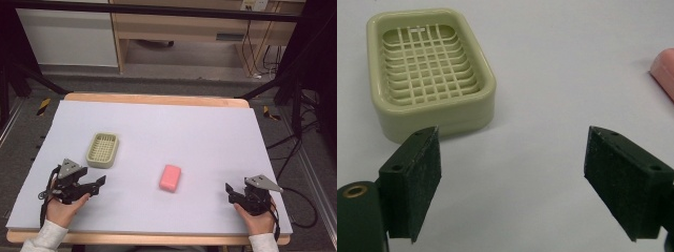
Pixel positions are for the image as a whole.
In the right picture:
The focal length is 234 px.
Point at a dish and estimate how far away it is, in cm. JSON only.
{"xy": [429, 69], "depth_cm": 19.1}
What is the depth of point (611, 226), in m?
0.146
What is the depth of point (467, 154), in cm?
16.7
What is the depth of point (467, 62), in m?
0.196
